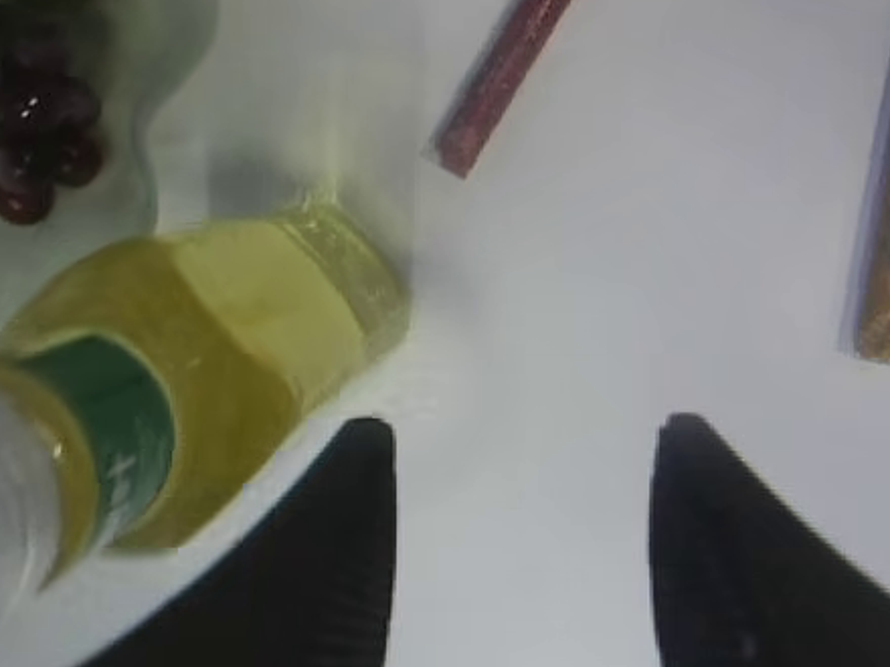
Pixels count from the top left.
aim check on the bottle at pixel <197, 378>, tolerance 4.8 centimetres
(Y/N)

N

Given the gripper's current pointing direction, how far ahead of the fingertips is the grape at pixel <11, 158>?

The grape at pixel <11, 158>: 19.2 centimetres.

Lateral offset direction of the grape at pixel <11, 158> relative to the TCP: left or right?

The answer is left.

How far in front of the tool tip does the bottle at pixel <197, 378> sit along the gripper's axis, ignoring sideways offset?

7.4 centimetres ahead.

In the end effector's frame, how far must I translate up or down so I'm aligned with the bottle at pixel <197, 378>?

Shift 2.8 centimetres down.

